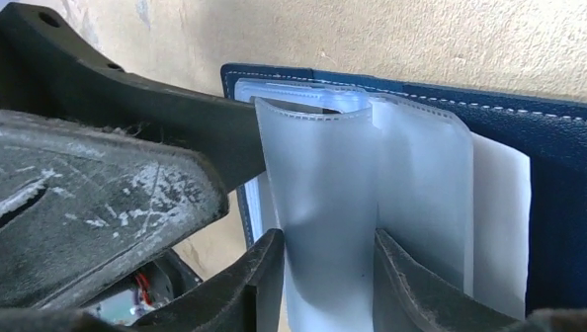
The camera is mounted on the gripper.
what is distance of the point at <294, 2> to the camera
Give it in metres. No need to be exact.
It's roughly 0.15 m from the lens.
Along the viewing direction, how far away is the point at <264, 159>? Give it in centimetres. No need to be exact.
About 15 cm.
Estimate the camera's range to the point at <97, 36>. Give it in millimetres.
I'd estimate 328 mm.
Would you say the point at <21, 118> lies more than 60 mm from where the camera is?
Yes
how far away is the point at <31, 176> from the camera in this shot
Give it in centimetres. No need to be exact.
It's 9 cm away.
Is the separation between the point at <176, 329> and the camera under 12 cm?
Yes
